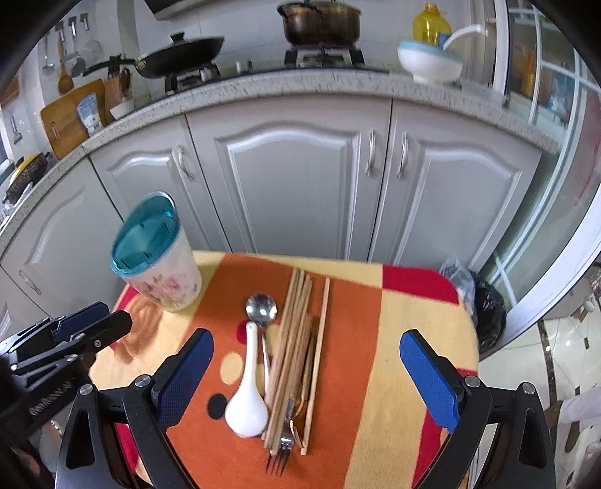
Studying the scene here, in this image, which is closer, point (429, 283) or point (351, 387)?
point (351, 387)

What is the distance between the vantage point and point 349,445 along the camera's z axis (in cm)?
19.6

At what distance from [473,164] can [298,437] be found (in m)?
0.61

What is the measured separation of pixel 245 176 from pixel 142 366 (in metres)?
0.46

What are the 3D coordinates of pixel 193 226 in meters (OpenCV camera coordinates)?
(-0.355, -0.131, 0.684)

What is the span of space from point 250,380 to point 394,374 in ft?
0.57

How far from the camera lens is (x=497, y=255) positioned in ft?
1.98

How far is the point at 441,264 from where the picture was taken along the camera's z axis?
66.9 centimetres

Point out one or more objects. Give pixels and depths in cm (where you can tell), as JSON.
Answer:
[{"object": "white bowl", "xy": [428, 61]}, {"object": "metal spoon", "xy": [261, 309], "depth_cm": 29.5}, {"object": "white ceramic spoon", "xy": [246, 391], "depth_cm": 23.5}, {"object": "fork", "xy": [282, 448], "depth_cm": 19.5}, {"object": "black bag", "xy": [483, 312], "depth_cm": 55.9}]

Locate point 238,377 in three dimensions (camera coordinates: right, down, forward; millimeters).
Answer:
(-79, 136, 254)

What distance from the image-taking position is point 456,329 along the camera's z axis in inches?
10.49

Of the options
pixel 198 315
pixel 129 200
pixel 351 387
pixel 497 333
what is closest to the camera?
pixel 351 387

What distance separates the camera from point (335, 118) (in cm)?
38.6

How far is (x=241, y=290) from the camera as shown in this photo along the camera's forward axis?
336 mm

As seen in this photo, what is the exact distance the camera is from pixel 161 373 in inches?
2.80

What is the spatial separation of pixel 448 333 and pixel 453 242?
0.44 metres

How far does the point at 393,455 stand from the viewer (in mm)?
180

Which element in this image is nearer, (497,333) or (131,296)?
(131,296)
